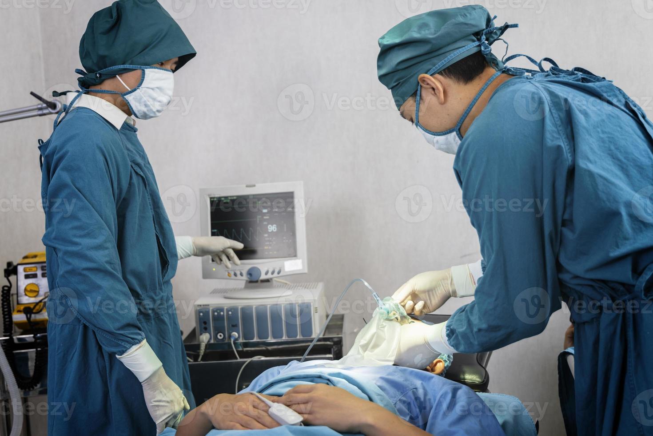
farthest of the white latex glove at (x=435, y=289) and the white face mask at (x=450, y=135) ... The white latex glove.
the spot at pixel (x=153, y=370) z distance from camera ... 1.57 m.
range to the blue face mask at (x=145, y=90) ... 1.69 m.
further back: the spot at pixel (x=209, y=213) or the spot at pixel (x=167, y=349) ... The spot at pixel (x=209, y=213).
shallower of the spot at pixel (x=106, y=181) and the monitor stand at (x=258, y=291) ... The spot at pixel (x=106, y=181).
range the blue face mask at (x=145, y=90) to the white latex glove at (x=435, y=289) ... 0.79 m.
